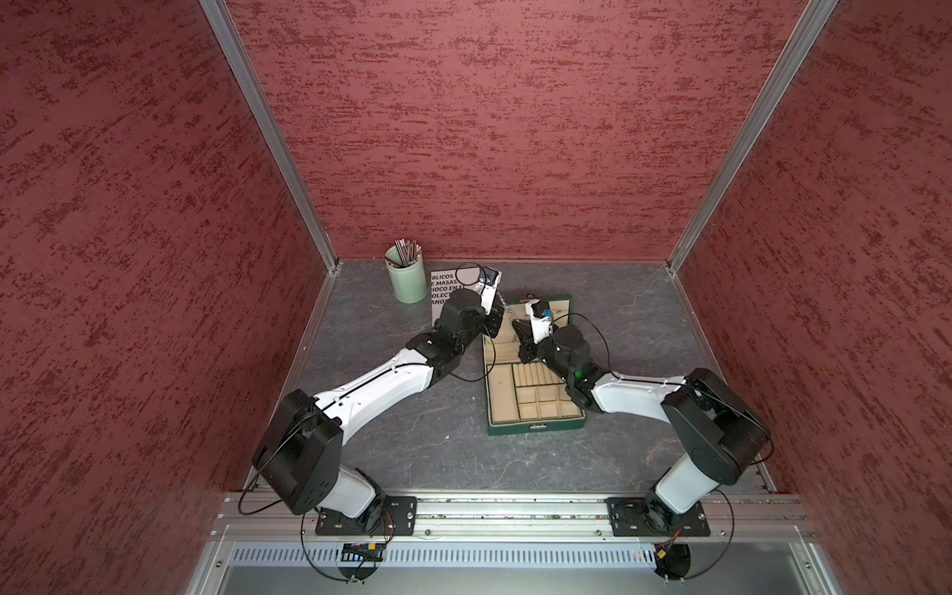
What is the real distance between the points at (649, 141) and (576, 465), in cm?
83.1
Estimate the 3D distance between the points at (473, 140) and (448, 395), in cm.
66.4
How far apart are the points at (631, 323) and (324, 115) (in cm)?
101.0
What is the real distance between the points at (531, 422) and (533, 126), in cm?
72.1
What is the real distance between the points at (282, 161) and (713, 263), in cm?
125.2
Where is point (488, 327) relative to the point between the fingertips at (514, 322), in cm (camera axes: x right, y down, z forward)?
-6.6, 0.1, -13.5
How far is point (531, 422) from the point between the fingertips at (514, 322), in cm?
23.6
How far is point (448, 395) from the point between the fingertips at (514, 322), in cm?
26.0
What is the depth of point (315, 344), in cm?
102.8
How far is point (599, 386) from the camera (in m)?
0.657
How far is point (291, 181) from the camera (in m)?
1.001
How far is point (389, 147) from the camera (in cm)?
94.7
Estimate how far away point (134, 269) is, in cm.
57.0
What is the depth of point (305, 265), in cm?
110.8
